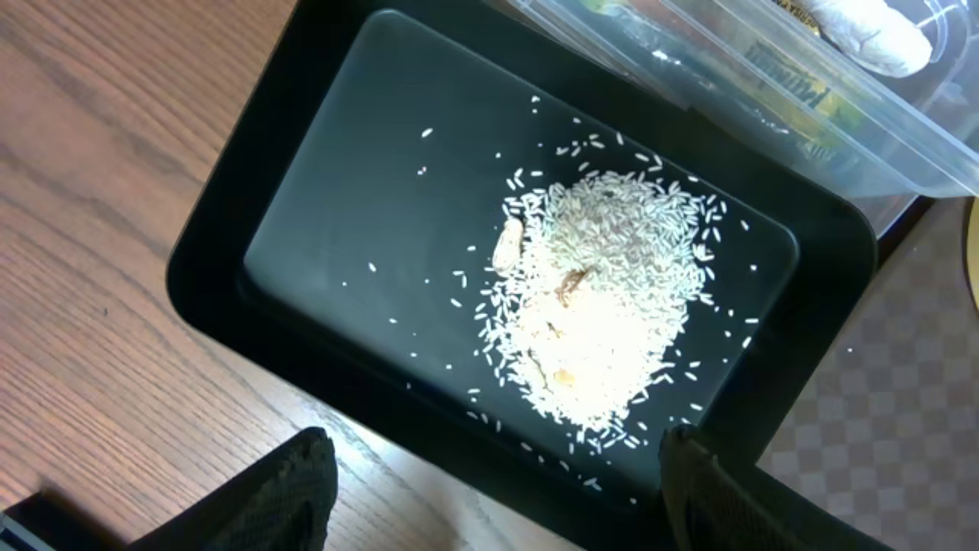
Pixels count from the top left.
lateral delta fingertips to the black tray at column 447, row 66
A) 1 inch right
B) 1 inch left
B)
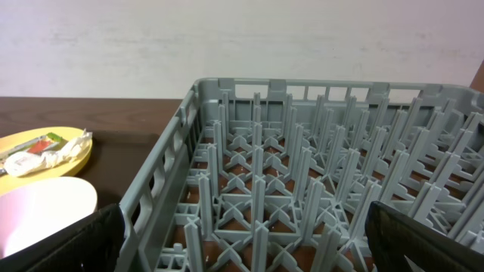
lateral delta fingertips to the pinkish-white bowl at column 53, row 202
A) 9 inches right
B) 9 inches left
B)
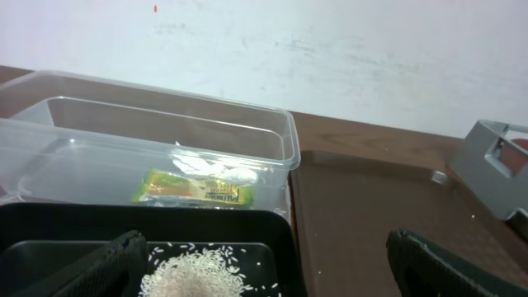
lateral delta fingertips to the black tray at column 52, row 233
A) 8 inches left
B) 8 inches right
A)
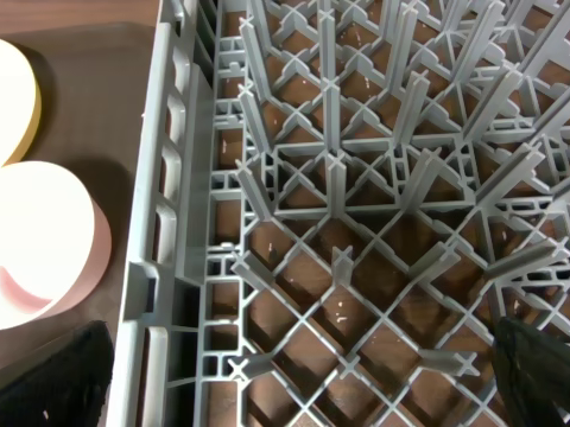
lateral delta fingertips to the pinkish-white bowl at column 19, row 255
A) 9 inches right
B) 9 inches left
B)
